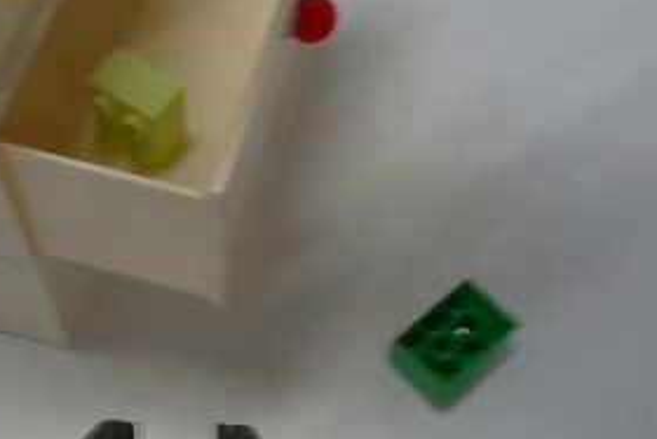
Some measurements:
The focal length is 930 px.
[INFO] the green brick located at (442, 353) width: 1.3 inches
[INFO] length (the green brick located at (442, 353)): 2.1 inches
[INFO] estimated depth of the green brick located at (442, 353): 16.0 inches
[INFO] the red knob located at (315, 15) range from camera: 13.6 inches
